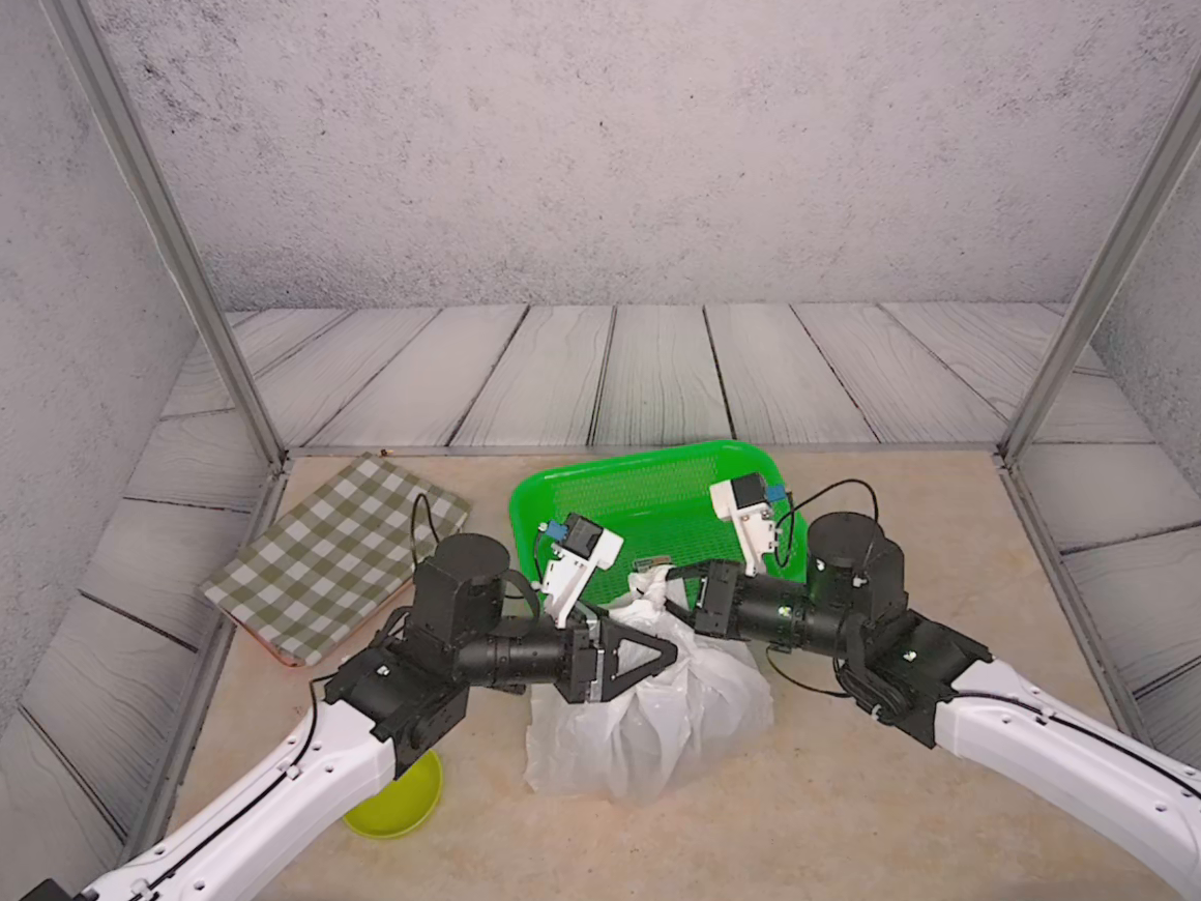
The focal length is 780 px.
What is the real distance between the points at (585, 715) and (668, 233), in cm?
62.1
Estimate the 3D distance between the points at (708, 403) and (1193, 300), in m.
0.61
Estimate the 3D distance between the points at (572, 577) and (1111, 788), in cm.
39.3
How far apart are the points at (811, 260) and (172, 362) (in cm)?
84.1
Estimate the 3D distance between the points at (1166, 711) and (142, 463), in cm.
126.4
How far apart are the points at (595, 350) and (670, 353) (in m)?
0.11
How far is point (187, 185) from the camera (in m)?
0.94
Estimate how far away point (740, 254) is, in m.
1.02
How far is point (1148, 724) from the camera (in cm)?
97.5
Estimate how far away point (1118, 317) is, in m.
1.03
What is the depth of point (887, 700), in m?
0.57
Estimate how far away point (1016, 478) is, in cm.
126.2
